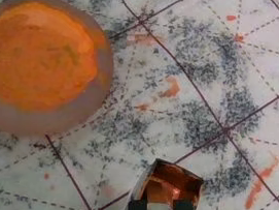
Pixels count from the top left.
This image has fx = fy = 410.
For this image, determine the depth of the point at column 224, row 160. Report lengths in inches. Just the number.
10.0
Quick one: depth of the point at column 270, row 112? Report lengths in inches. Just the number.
10.7
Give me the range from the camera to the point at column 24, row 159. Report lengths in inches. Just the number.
9.4
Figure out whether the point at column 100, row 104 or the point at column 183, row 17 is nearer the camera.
point at column 100, row 104
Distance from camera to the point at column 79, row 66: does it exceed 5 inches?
Yep
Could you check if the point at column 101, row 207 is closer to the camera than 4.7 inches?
Nope
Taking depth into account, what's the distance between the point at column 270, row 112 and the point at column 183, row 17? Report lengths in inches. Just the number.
3.6
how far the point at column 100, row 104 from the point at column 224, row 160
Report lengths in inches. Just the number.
3.4
